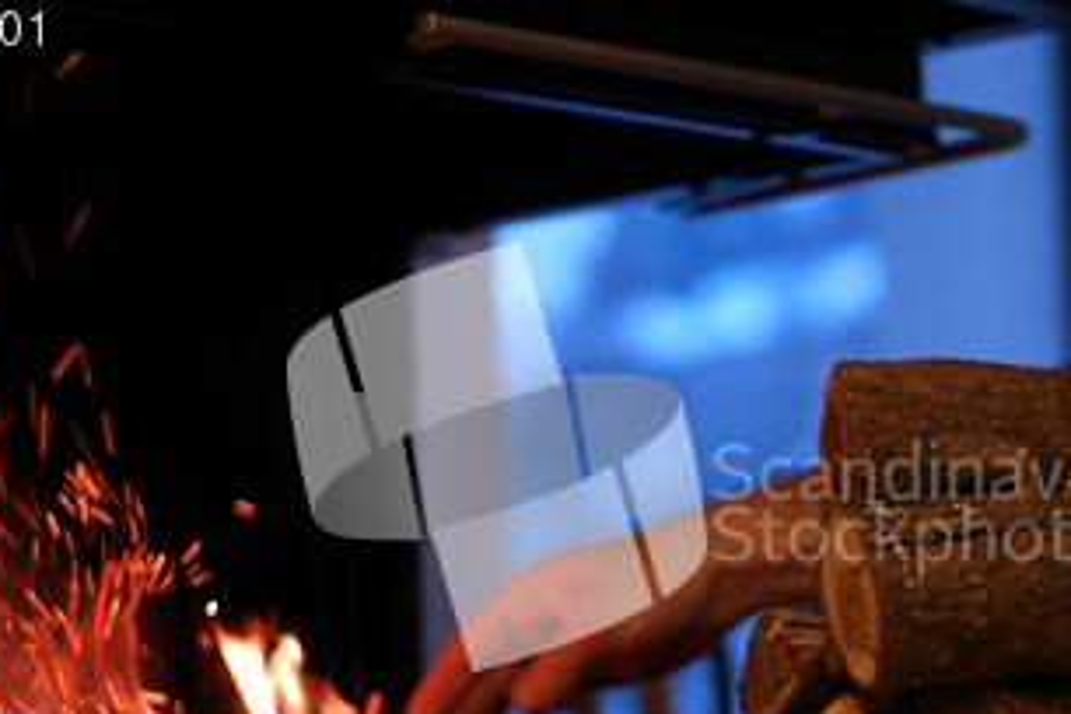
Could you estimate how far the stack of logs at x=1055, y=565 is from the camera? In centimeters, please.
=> 90.4cm
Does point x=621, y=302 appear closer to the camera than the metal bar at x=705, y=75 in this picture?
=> Nope
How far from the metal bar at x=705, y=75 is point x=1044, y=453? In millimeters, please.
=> 327mm
